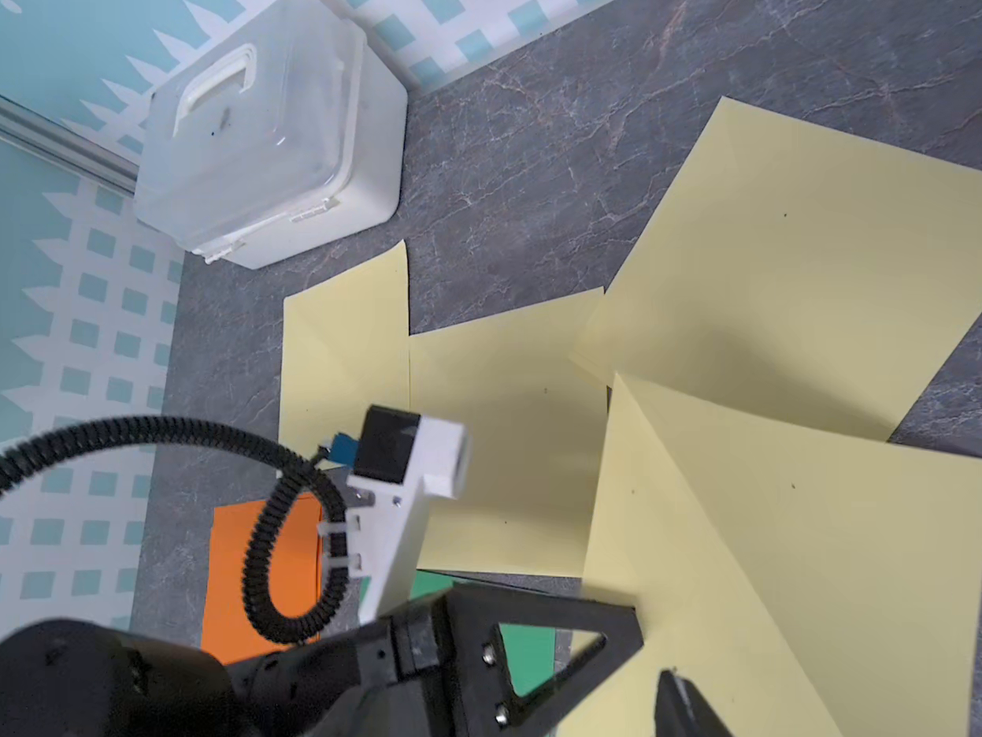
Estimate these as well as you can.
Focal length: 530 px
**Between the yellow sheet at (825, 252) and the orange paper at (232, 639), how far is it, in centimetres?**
61.9

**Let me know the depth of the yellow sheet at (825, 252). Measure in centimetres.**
31.1

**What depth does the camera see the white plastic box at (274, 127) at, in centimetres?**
42.4

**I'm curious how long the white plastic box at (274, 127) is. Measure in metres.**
0.278

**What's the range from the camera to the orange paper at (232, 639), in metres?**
0.558

